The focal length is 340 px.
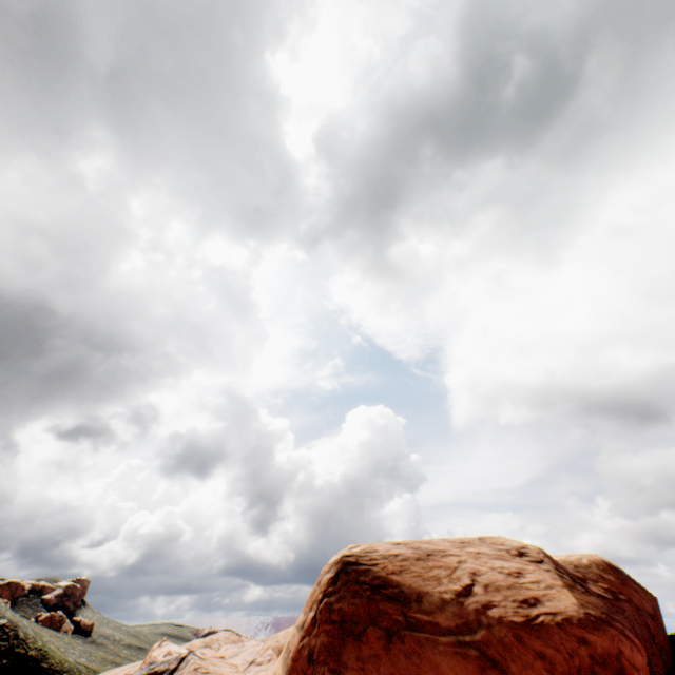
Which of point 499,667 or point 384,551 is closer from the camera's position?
point 499,667

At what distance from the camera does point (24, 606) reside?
79938mm

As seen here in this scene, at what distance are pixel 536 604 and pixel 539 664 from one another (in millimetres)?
1734

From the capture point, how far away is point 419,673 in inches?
325

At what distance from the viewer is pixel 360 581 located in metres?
10.4

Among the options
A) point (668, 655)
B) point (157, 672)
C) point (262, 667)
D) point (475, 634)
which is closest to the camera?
point (475, 634)

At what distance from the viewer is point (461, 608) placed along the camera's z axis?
9.55 m

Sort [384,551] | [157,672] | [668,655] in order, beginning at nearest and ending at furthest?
[384,551] → [668,655] → [157,672]

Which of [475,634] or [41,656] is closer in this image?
[475,634]

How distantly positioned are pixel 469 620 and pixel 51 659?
47835 millimetres

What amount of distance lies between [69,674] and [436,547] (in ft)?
147

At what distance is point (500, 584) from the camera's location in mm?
10586

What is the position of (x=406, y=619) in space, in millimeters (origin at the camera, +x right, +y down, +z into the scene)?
(1909, 7798, 9328)

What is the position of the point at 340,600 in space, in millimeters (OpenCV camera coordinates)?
(80, 7949, 10195)

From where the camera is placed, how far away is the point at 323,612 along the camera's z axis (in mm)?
10172

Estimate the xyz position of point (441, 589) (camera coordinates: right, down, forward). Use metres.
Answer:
(3.15, 7.62, 10.22)

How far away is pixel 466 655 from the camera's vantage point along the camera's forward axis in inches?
333

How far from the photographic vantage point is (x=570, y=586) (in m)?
11.1

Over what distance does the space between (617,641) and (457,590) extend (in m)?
3.91

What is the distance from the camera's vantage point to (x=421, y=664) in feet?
27.4

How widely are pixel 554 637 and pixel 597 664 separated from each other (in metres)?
1.02

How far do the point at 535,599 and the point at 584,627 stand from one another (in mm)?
1231

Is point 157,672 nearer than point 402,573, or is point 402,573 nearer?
point 402,573
